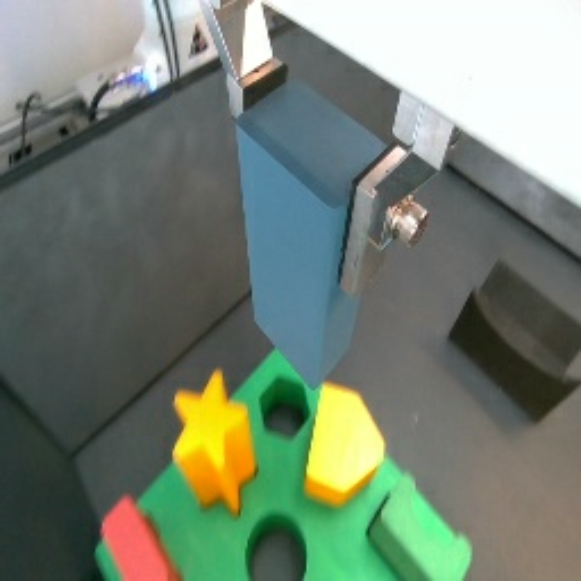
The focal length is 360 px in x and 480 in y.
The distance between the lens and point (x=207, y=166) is 0.446 m.
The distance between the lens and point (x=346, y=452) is 0.292 m.
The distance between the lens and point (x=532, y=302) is 0.451 m.
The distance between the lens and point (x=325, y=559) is 0.300 m.
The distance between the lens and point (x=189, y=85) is 0.432 m.
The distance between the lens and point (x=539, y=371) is 0.375 m.
